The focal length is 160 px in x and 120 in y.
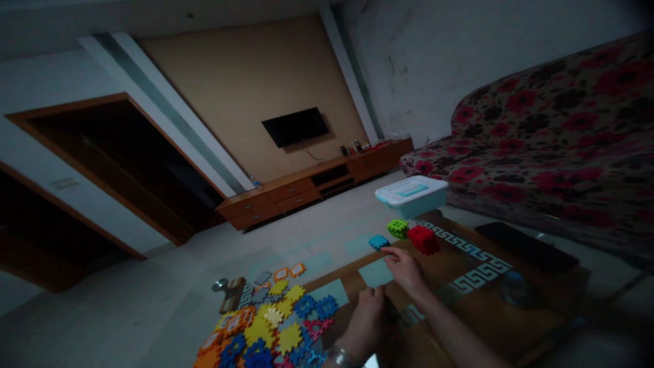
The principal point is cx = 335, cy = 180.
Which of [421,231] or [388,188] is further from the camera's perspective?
[388,188]

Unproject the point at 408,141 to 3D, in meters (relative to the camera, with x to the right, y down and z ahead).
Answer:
(1.038, -0.744, 2.299)

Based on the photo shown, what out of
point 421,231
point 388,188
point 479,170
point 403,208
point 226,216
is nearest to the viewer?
point 421,231

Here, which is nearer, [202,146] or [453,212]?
[453,212]

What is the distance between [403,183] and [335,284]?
1.847 feet

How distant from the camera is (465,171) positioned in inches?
36.87

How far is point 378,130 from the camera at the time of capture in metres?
2.528

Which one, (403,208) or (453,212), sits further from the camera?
(453,212)

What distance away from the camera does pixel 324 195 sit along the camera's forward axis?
2.098 m

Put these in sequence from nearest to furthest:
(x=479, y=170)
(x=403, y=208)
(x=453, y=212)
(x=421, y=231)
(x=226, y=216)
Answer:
(x=421, y=231)
(x=403, y=208)
(x=479, y=170)
(x=453, y=212)
(x=226, y=216)

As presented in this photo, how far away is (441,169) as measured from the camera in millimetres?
1076

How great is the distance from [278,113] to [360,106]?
113.3cm

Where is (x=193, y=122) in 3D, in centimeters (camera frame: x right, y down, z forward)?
(-145.6, -80.2, 165.4)

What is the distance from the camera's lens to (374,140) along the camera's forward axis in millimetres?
2559

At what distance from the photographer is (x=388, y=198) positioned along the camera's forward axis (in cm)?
63.7

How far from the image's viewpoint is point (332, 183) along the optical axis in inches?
79.99

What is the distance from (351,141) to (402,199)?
197.7 cm

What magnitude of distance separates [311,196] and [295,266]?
1.436 metres

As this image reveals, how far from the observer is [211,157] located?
1.836 metres

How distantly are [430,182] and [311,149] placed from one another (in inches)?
71.31

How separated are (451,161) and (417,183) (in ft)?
2.130

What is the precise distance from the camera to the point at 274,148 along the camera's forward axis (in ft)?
6.671

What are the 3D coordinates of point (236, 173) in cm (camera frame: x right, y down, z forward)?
(-123.9, -12.0, 202.0)
